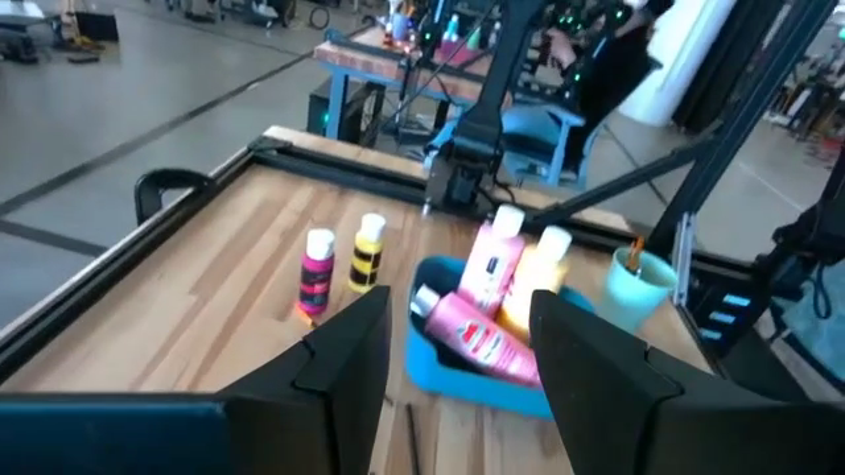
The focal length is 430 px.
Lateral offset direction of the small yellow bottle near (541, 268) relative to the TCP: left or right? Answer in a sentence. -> The small yellow bottle near (541, 268) lies to the gripper's right.
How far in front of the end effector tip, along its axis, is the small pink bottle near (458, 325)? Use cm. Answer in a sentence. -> The forward distance from the fingertips along the gripper's axis to the small pink bottle near (458, 325) is 27.0 centimeters.
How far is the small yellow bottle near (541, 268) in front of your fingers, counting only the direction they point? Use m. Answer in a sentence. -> Along the gripper's pointing direction, the small yellow bottle near (541, 268) lies ahead of the fingertips by 0.291 meters.
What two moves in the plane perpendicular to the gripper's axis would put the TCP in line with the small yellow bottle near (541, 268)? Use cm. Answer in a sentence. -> The in-plane displacement from the gripper axis to the small yellow bottle near (541, 268) amounts to 10.4 centimeters to the right and 11.4 centimeters down.
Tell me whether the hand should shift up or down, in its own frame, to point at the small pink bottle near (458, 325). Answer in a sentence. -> In the gripper frame, the vertical direction toward the small pink bottle near (458, 325) is down.
